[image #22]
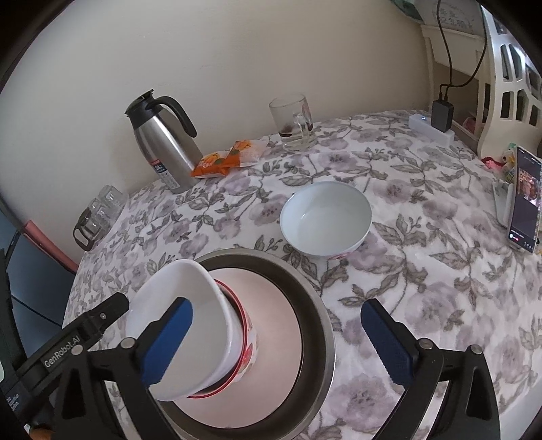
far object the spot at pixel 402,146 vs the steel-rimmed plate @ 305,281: spot at pixel 402,146
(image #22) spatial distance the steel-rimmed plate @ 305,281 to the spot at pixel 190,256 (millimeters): 240
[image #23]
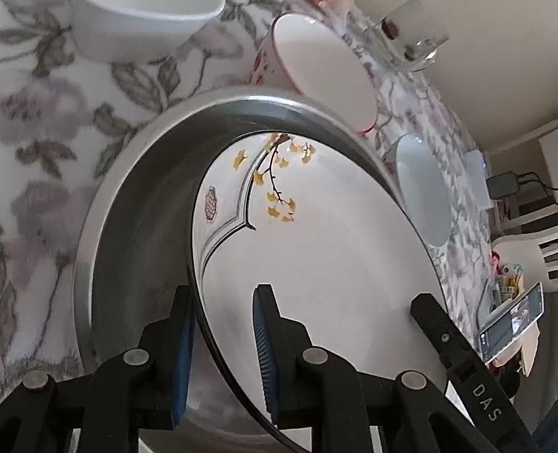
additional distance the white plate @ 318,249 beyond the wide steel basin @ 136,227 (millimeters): 62
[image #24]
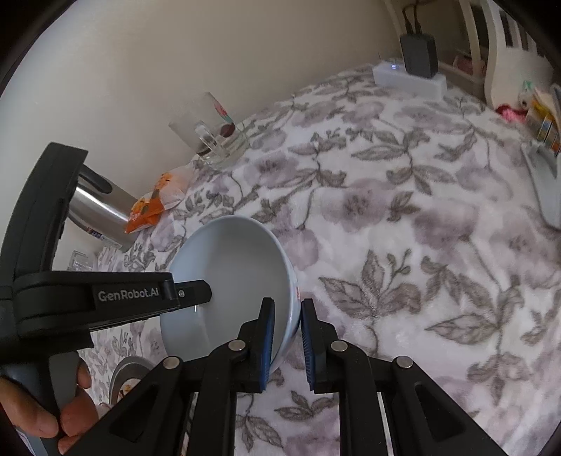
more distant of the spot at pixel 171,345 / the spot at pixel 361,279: spot at pixel 361,279
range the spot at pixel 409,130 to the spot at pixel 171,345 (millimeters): 313
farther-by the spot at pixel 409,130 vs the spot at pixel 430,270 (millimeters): 56
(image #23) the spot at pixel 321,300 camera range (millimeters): 184
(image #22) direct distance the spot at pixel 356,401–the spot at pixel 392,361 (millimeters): 155
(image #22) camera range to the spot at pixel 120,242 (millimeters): 488
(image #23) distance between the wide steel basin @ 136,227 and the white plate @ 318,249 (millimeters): 106
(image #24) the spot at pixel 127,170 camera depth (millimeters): 407
